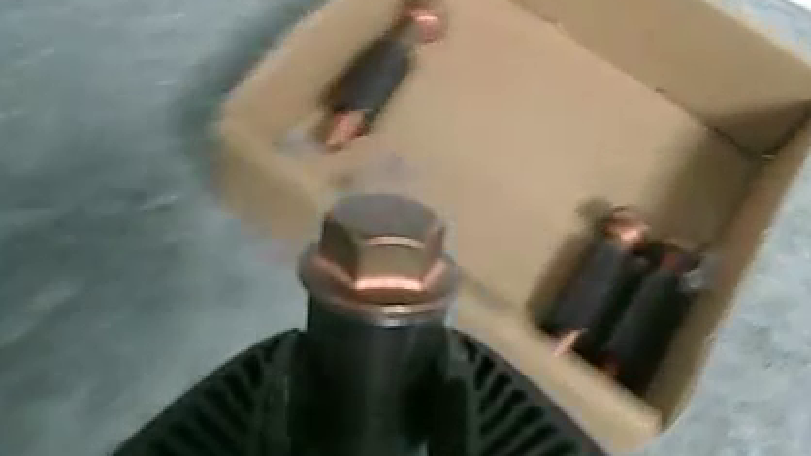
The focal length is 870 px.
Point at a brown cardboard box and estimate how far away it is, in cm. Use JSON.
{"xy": [586, 82], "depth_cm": 34.3}
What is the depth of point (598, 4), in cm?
33.2
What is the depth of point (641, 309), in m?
0.281
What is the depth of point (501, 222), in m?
0.305
